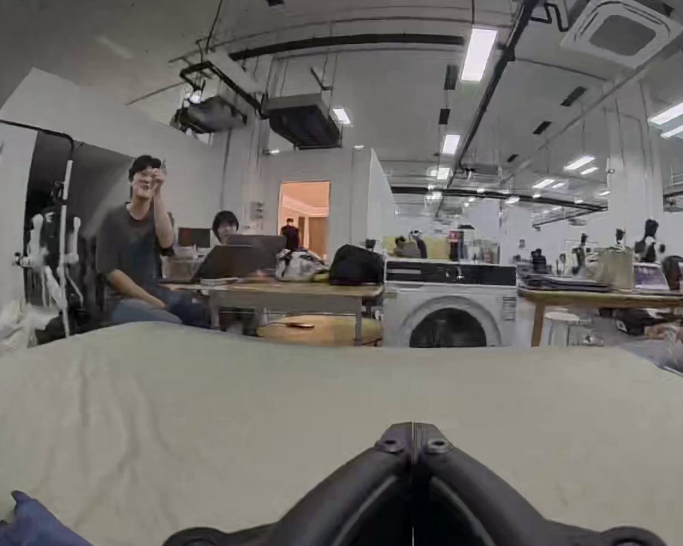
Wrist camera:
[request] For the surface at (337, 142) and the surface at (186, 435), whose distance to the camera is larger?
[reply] Of the two, the surface at (337, 142) and the surface at (186, 435), the farther is the surface at (337, 142).
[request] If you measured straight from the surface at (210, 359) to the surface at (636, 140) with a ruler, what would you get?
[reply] The distance separating the surface at (210, 359) and the surface at (636, 140) is roughly 24.9 ft.
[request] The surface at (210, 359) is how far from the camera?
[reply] Measured from the camera, the surface at (210, 359) is 2.7 ft away.
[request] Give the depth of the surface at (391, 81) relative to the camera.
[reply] The surface at (391, 81) lies at roughly 21.5 ft from the camera.
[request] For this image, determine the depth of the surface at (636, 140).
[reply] The surface at (636, 140) is at a depth of 12.9 ft.
